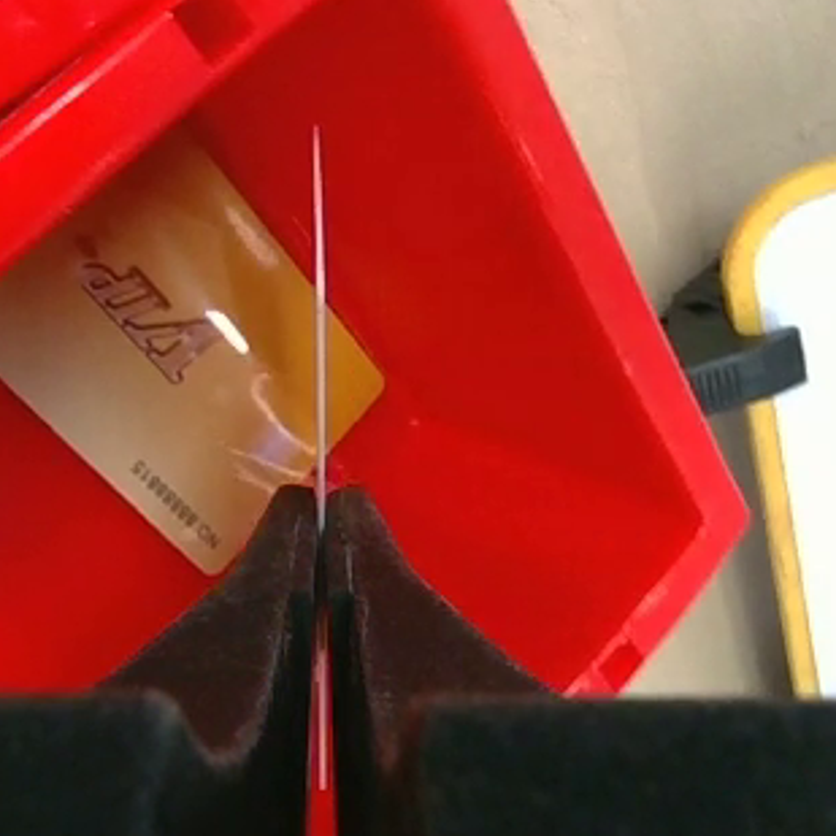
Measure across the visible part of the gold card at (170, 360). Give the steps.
Actual size ≈ 5.2 cm
Endpoints: (80, 451), (281, 250)
Apparent size = √((281 − 80)² + (451 − 250)²) = 284 px
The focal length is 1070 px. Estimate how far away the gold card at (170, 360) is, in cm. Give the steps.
Distance from the camera = focal length × actual size / apparent size = 1070 × 5.2 / 284 = 19.6 cm
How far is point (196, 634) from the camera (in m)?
0.09
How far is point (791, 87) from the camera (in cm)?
27.1
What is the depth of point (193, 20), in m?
0.11
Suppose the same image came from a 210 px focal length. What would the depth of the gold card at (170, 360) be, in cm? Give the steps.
Distance from the camera = focal length × actual size / apparent size = 210 × 5.2 / 284 = 3.8 cm
